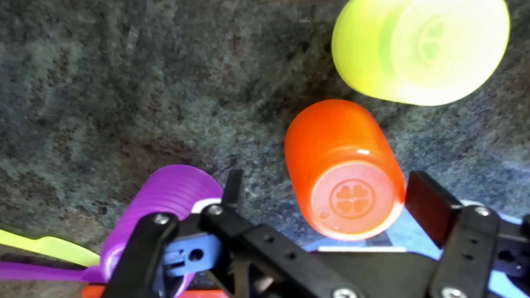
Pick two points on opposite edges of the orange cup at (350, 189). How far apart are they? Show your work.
Actual size ≈ 9.6 cm
Opposite edges: (319, 102), (367, 237)
Size in pixels = √((367 - 319)² + (237 - 102)²) = 143 px
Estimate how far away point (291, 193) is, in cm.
25.5
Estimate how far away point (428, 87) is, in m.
0.138
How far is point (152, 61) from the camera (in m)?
0.225
